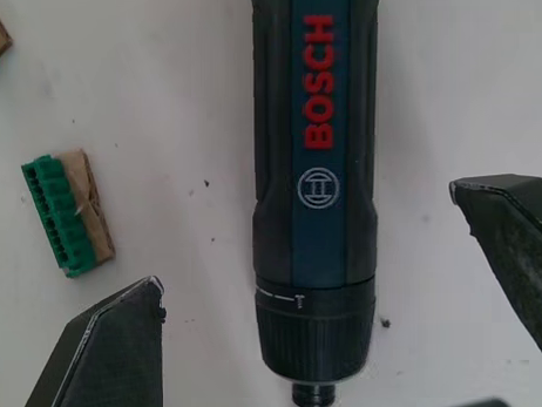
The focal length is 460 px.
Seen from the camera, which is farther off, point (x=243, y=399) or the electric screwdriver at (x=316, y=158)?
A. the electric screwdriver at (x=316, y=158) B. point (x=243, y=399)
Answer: B
